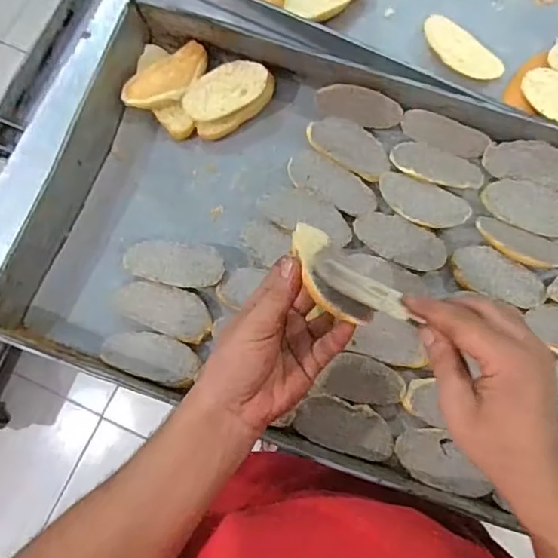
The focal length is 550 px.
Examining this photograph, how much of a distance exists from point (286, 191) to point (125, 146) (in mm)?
184

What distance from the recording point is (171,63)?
600 millimetres

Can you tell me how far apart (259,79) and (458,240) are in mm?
265

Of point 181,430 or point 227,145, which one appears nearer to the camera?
point 181,430

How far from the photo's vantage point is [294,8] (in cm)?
58.1

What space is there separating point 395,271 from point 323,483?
21.6 centimetres

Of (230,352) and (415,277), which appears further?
(415,277)

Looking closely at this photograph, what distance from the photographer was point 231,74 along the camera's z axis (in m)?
0.574

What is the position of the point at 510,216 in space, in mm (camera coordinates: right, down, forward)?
(238, -64, 536)

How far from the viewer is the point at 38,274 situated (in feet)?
1.881

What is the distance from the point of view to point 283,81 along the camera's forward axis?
0.602 metres

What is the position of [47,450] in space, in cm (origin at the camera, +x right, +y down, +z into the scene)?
(-57.0, 42.8, 144.1)

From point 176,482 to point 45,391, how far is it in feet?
3.844

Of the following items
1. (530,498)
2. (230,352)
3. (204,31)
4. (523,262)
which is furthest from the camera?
(204,31)

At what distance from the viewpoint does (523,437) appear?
0.312 meters

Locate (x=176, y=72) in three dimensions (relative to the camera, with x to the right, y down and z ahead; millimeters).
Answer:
(-107, -219, 595)

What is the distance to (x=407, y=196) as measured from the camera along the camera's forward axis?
0.538 metres

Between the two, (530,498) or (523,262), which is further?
(523,262)

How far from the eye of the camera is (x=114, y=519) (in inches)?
15.06

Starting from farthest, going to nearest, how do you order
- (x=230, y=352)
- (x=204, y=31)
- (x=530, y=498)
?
(x=204, y=31), (x=230, y=352), (x=530, y=498)

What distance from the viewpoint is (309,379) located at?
1.345 ft

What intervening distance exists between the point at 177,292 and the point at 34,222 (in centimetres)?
14.5

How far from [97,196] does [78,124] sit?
79 millimetres
